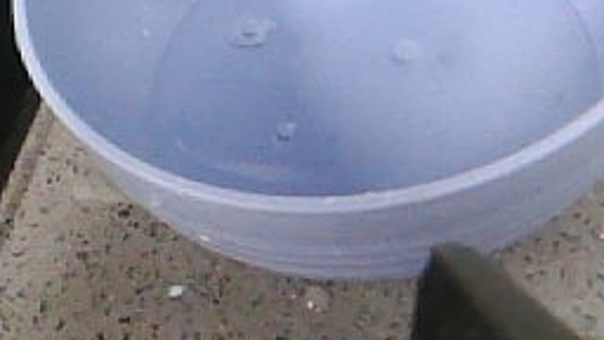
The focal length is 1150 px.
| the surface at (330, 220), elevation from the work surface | 7 centimetres |
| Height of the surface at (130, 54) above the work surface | 3 centimetres |
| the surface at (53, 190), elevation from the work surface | 0 centimetres |
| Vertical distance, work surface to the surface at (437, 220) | 6 centimetres |
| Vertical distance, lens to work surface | 25 centimetres |
